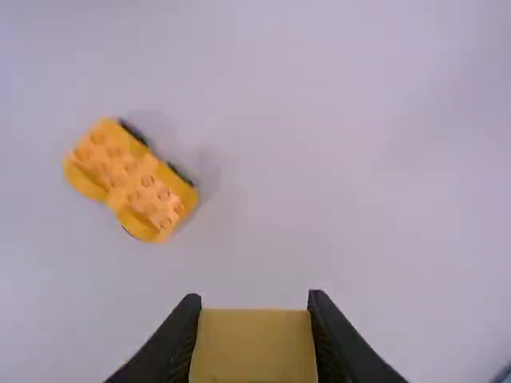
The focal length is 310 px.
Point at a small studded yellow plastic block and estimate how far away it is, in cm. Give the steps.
Pixel: (110, 167)
Edge pixels: (80, 141), (176, 224)
Size in the image = √((176 - 80)² + (224 - 141)²) = 127 px
Physical size ≈ 9.3 cm
Distance from the camera = focal length × physical size / size in the image = 310 × 9.3 / 127 = 22.7 cm
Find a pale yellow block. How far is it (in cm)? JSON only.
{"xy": [259, 346], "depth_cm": 8.3}
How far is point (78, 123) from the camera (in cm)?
24.7
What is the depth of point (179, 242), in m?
0.267
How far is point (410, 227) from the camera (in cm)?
29.9
